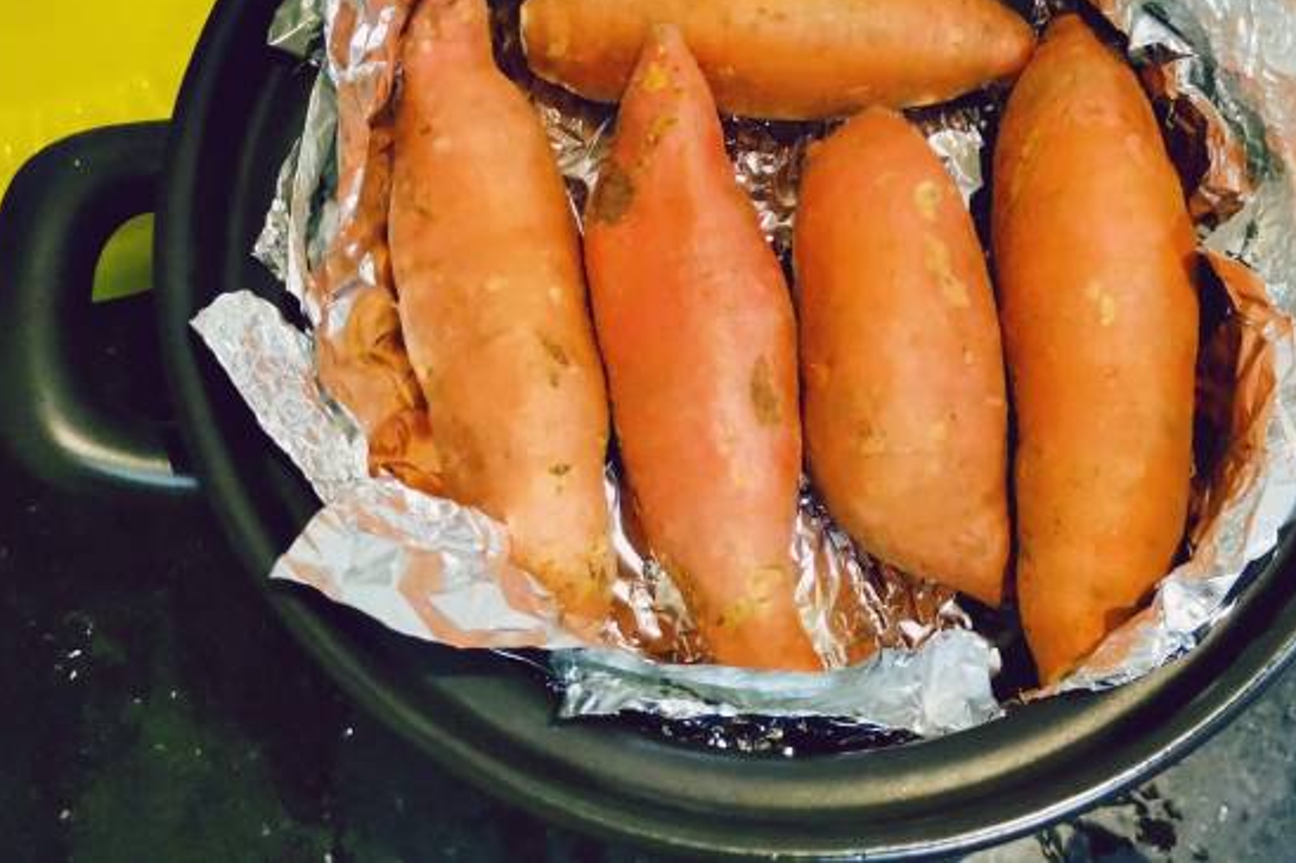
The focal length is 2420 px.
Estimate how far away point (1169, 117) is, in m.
0.560
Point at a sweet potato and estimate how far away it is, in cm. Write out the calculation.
Pixel: (1091, 344)
Edge pixels: (1077, 17), (1096, 641)
Size in the image = sqrt((1096 - 1077)^2 + (641 - 17)^2) = 624 px
Physical size: about 13.7 cm
Depth = focal length * physical size / size in the image = 2420 * 13.7 / 624 = 53.1 cm
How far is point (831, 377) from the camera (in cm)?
54.2
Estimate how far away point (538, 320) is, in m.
0.538
